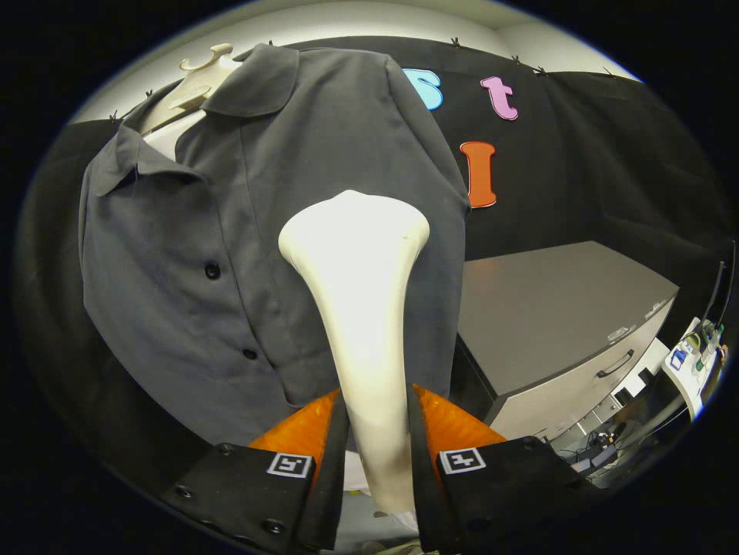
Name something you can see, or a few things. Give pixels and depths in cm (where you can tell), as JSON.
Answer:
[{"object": "hanger", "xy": [196, 77]}, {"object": "grey cabinet", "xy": [554, 324], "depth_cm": 27.4}, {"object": "garment steamer", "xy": [358, 308], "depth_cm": 12.9}, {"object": "shirt", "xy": [200, 255], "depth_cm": 19.6}]

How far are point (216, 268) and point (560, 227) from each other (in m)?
1.656

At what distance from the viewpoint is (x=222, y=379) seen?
0.787 feet

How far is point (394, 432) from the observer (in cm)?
11.3

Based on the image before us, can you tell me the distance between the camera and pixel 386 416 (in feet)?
0.377

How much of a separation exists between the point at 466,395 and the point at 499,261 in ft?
1.101

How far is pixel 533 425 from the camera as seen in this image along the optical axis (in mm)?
305

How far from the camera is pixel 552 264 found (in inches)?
16.85

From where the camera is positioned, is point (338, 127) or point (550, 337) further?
point (550, 337)

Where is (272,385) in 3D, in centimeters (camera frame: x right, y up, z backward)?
(-11.2, -13.9, -24.9)

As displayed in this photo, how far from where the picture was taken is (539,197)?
1091 millimetres

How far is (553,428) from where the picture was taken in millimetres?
388

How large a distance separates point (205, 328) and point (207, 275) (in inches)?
2.70

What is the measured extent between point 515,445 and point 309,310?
0.207 meters

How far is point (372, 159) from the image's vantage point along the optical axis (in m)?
0.200

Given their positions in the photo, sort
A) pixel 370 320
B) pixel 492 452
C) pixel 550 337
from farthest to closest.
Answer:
pixel 550 337 > pixel 370 320 > pixel 492 452

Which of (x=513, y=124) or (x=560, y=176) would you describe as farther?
(x=560, y=176)

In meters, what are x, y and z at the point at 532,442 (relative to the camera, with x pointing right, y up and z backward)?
(0.059, -0.068, -0.057)
